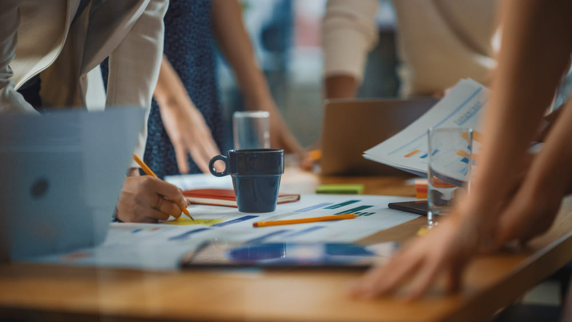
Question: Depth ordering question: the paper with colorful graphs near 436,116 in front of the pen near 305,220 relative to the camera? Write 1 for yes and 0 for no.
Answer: 0

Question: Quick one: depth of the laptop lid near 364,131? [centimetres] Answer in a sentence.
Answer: From the lens, the laptop lid near 364,131 is about 159.0 centimetres away.

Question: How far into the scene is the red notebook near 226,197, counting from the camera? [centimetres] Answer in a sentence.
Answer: Along the camera's viewing axis, the red notebook near 226,197 is 123.9 centimetres out.

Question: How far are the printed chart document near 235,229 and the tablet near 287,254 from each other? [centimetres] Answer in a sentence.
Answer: Measured point to point, the printed chart document near 235,229 and the tablet near 287,254 are 16.0 centimetres apart.

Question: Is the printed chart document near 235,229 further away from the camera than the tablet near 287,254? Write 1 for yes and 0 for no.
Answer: 1

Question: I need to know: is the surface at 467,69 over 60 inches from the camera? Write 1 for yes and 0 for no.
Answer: 1

